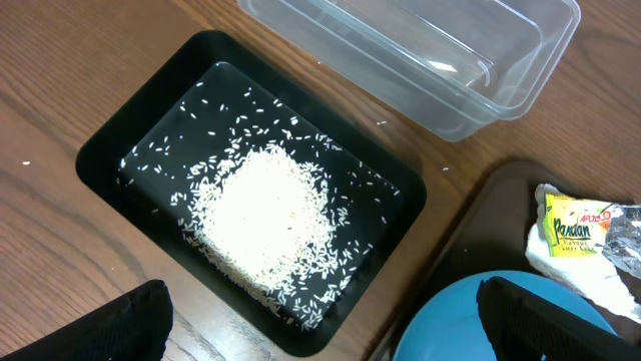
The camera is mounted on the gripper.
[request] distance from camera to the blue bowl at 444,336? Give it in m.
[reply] 0.293 m
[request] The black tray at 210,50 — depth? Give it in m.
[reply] 0.331 m
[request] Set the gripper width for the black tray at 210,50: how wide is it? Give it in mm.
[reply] 276 mm
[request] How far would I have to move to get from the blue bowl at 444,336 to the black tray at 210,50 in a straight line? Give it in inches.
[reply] 14.0 in
